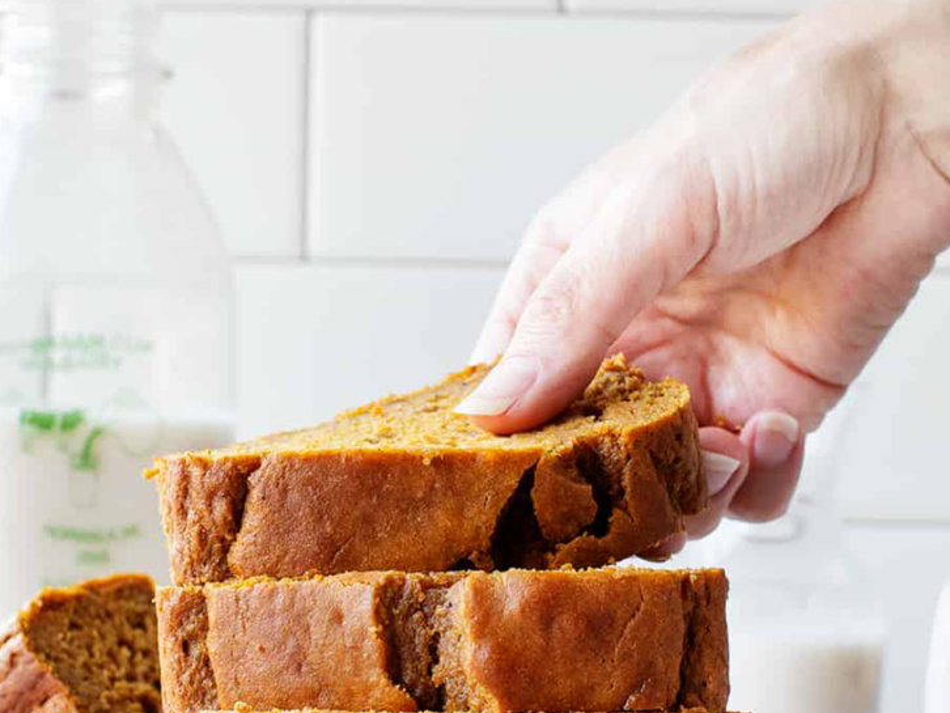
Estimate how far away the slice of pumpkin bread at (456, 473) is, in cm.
77.7
